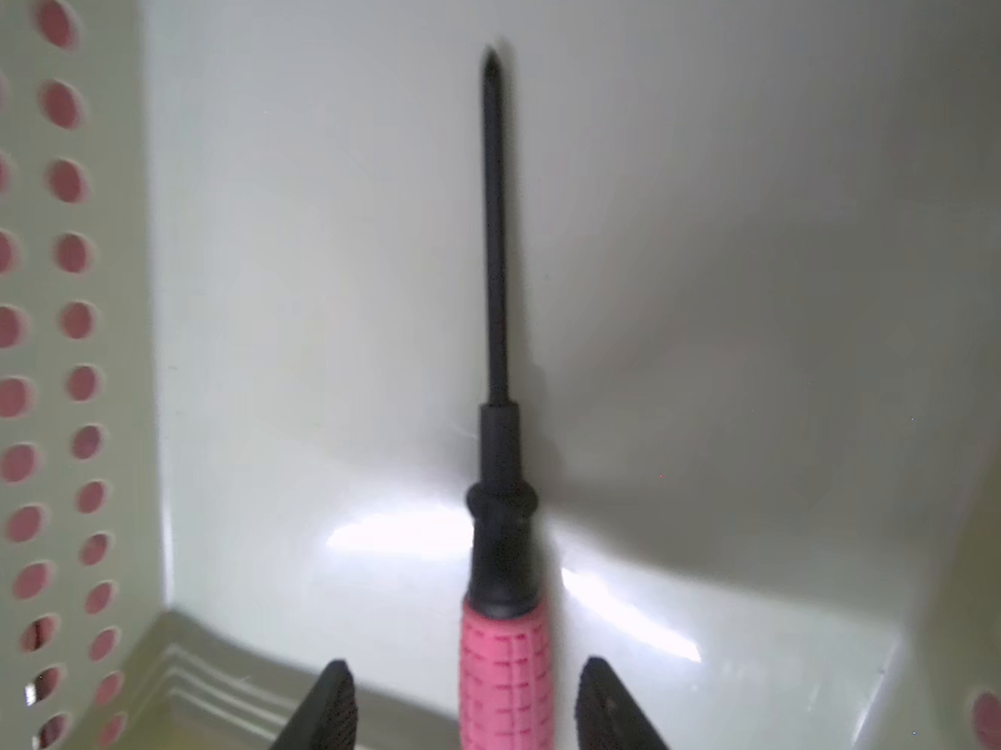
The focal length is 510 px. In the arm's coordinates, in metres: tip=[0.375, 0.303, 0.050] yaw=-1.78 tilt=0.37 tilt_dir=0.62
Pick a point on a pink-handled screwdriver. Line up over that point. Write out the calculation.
Pink-handled screwdriver: pixel (502, 702)
Going straight down, the gripper lands at: (500, 631)
Error right in the picture: about 0.001 m
Error up in the picture: about -0.016 m
Picture right, in the arm's axes = (cos(yaw), sin(yaw)) = (cos(-1.78), sin(-1.78)) = (-0.208, -0.978)
Picture up, in the arm's axes = (-sin(yaw), cos(yaw)) = (0.978, -0.208)
Move = error right * picture right + error up * picture up = 0.001 * (-0.208, -0.978) + (-0.016) * (0.978, -0.208) = (-0.016, 0.002) m
Goal = tip + move = (0.375, 0.303) + (-0.016, 0.002) = (0.359, 0.305) m
Length of the move = sqrt((-0.016)^2 + 0.002^2) = 0.016 m
Lined up before moving (within 0.02 m)? 0.016 < 0.02, so yes
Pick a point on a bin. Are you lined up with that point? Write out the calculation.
Bin: pixel (320, 270)
Going straight down, the gripper lands at: (500, 631)
Error right in the picture: about -0.047 m
Error up in the picture: about 0.073 m
Picture right, in the arm's axes = (cos(yaw), sin(yaw)) = (cos(-1.78), sin(-1.78)) = (-0.208, -0.978)
Picture up, in the arm's axes = (-sin(yaw), cos(yaw)) = (0.978, -0.208)
Move = error right * picture right + error up * picture up = -0.047 * (-0.208, -0.978) + 0.073 * (0.978, -0.208) = (0.081, 0.031) m
Goal = tip + move = (0.375, 0.303) + (0.081, 0.031) = (0.456, 0.334) m
Length of the move = sqrt(0.081^2 + 0.031^2) = 0.087 m
Lined up (within 0.02 m)? 0.087 >= 0.02, so no
